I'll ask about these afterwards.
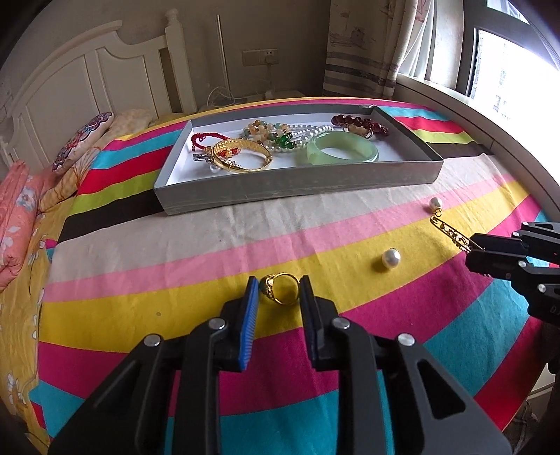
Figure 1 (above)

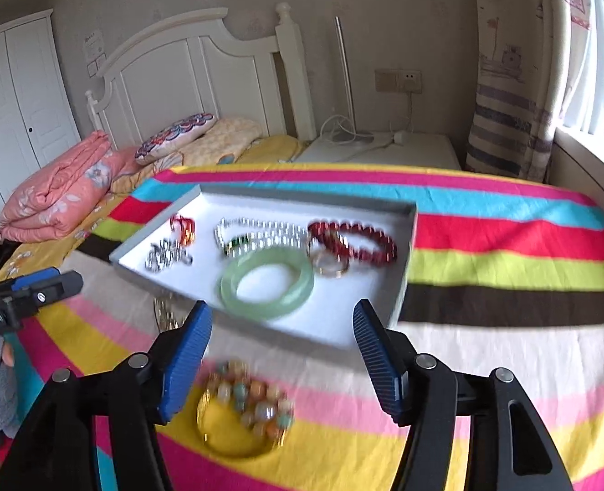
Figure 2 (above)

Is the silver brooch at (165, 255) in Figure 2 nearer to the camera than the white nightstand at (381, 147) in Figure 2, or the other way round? The silver brooch.
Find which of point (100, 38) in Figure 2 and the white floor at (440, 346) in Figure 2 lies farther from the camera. Point (100, 38) in Figure 2 is the farther one.
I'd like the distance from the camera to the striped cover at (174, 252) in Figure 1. I'd estimate 15.4 cm.
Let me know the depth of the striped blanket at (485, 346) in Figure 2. It's about 16.0 cm away.
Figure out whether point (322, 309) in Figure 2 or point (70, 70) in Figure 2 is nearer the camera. The closer one is point (322, 309) in Figure 2.
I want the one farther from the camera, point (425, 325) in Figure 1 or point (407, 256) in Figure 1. The farther one is point (407, 256) in Figure 1.
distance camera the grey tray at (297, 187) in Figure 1 About 17.6 cm from the camera.
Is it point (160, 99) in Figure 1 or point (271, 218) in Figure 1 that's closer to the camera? That's point (271, 218) in Figure 1.
